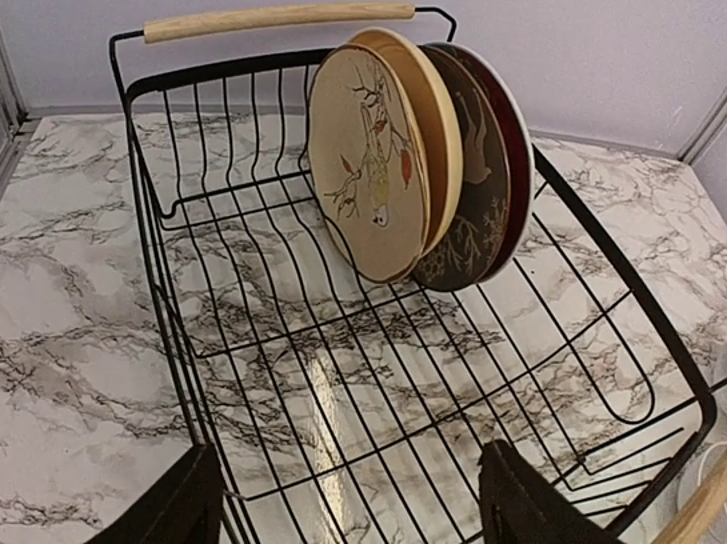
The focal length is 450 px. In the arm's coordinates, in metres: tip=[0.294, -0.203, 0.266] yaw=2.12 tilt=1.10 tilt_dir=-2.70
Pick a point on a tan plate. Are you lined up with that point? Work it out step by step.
Tan plate: pixel (424, 87)
Spot straight below the gripper: (286, 516)
Error right in the picture ≈ 0.065 m
Error up in the picture ≈ 0.243 m
Picture right, in the arm's axes = (cos(yaw), sin(yaw)) = (cos(2.12), sin(2.12)) = (-0.522, 0.853)
Picture up, in the arm's axes = (-sin(yaw), cos(yaw)) = (-0.853, -0.522)
Move = error right × picture right + error up × picture up = 0.065 × (-0.522, 0.853) + 0.243 × (-0.853, -0.522) = (-0.241, -0.071) m
Target = tip + move = (0.294, -0.203) + (-0.241, -0.071) = (0.053, -0.274) m
Distance to move = √((-0.241)² + (-0.071)²) = 0.251 m
Lined up (within 0.02 m)? 0.251 ≥ 0.02, so no
